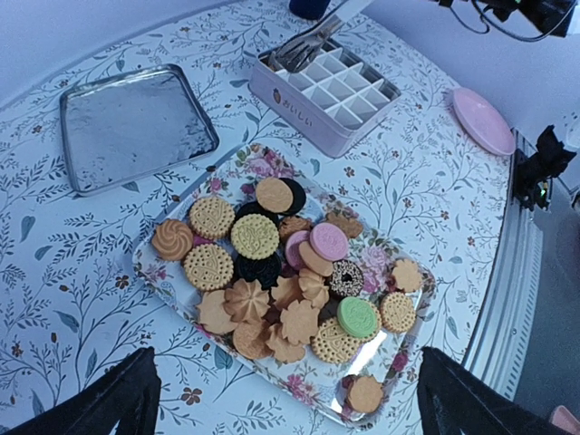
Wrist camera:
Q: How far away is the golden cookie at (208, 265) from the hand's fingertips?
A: 20.6 cm
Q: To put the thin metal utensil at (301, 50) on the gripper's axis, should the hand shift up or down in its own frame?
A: up
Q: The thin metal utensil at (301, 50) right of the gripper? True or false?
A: true
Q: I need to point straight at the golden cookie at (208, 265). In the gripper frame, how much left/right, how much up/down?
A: 7.6 cm left and 8.0 cm down
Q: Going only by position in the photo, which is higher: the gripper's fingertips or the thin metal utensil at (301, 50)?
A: the thin metal utensil at (301, 50)
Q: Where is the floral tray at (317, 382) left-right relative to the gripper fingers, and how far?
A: 2.9 cm right
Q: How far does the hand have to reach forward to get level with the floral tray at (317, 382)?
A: 11.1 cm
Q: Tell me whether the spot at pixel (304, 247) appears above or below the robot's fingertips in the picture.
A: above
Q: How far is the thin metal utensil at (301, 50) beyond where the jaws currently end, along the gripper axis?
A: 38.2 cm
